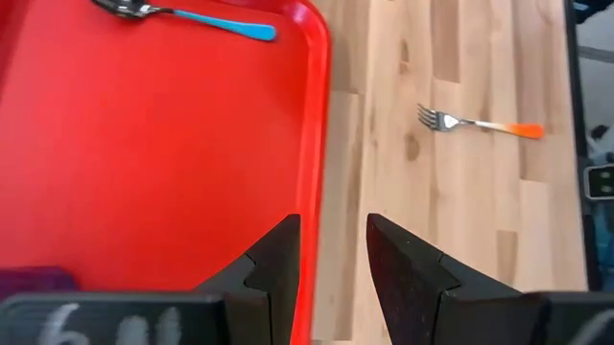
Weighing the surface at (329, 213) against the surface at (152, 282) for camera distance, the nearer is the surface at (152, 282).
The image puts the surface at (118, 97) at a depth of 320 millimetres.
Of the surface at (335, 326) and the surface at (541, 90), nearest the camera position is the surface at (335, 326).
In this image, the surface at (396, 105) is behind the surface at (375, 315) by roughly 55 millimetres.
